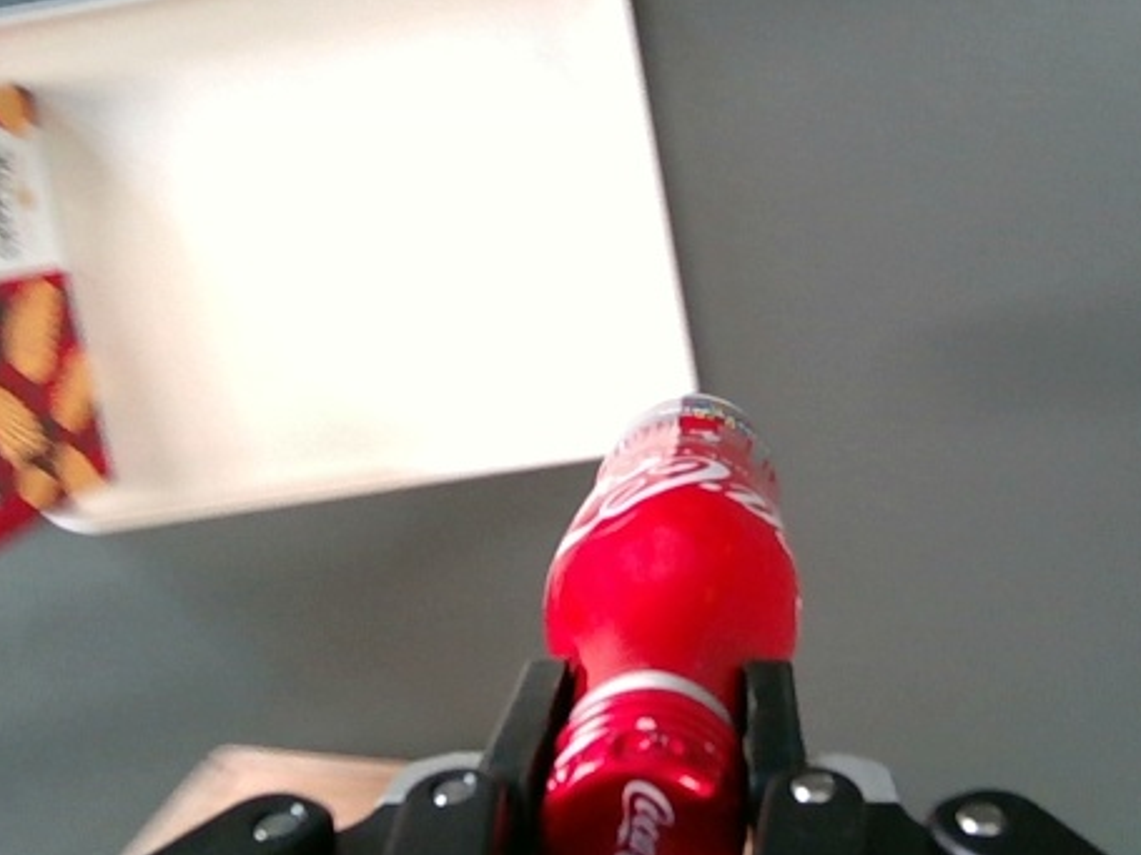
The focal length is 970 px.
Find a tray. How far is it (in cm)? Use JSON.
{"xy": [357, 179], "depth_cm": 48.3}
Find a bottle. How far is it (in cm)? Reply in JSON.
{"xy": [670, 592], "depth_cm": 15.4}
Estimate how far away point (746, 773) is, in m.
0.12
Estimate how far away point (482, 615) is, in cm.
54.5
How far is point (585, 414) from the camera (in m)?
0.51
